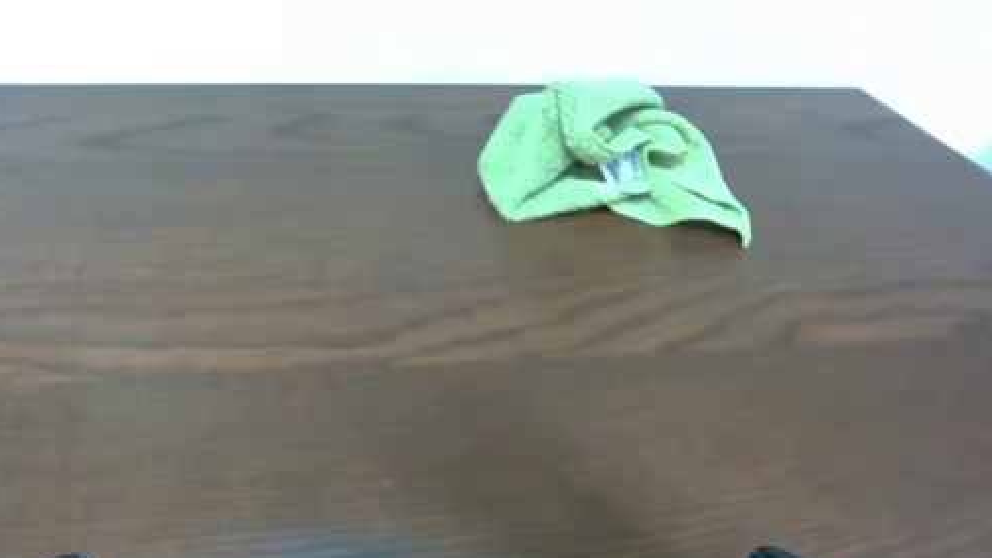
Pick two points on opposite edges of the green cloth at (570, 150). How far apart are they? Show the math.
Physical size ≈ 15.2 cm
Endpoints: (487, 142), (717, 165)
Apparent size = √((717 − 487)² + (165 − 142)²) = 231 px
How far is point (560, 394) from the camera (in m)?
0.319
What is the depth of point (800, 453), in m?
0.301
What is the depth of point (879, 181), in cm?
49.8
